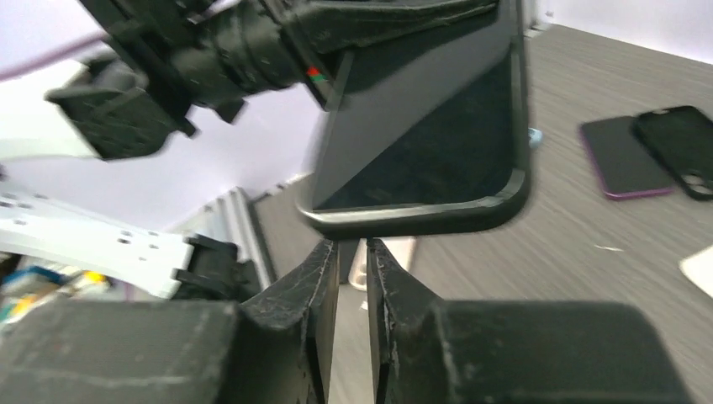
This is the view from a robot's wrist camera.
1. Does the point at x=266, y=147 lie farther from the camera than the point at x=24, y=146? (yes/no)
yes
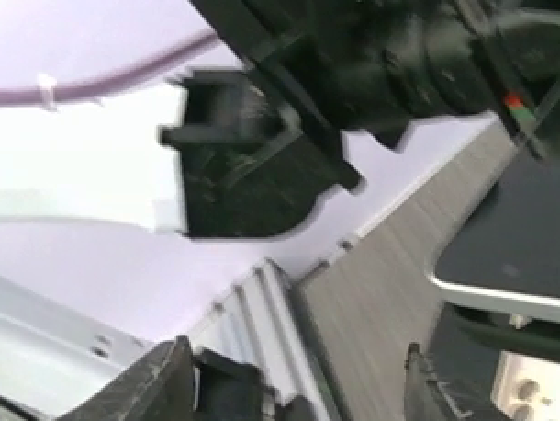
2. Does the point at x=168, y=385 lie farther from the camera than the point at x=32, y=201? (yes/no)
no
